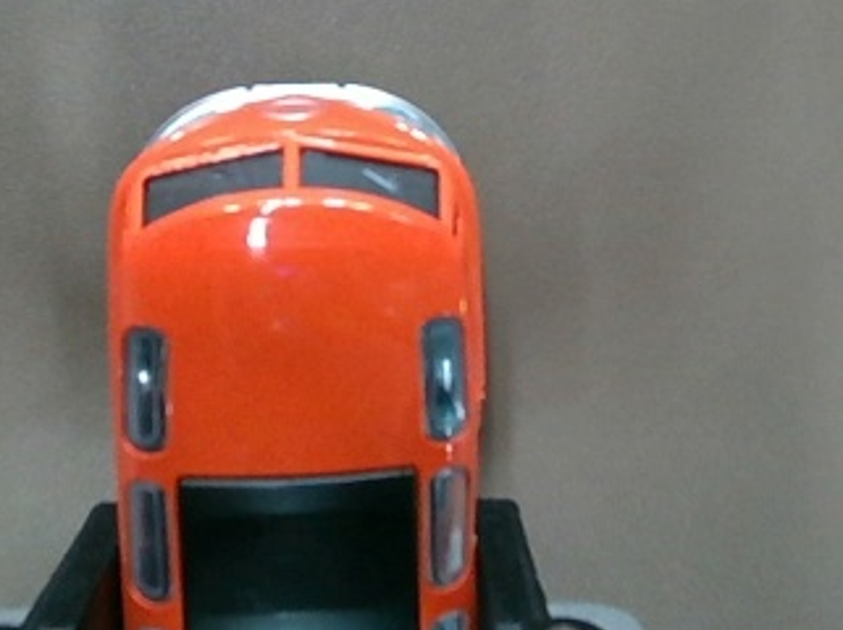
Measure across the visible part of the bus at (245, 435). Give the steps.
Physical span ~ 4.2 cm
Edge pixels: (116, 435), (479, 435)
Span in pixels = 479 - 116 = 363 px
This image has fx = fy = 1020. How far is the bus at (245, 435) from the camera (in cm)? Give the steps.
Distance = focal length * physical span / span in pixels = 1020 * 4.2 / 363 = 11.8 cm
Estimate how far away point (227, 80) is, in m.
0.16
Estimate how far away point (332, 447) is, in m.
0.11
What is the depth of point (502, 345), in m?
0.17
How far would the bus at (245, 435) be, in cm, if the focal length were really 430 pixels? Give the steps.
Distance = focal length * physical span / span in pixels = 430 * 4.2 / 363 = 5.0 cm
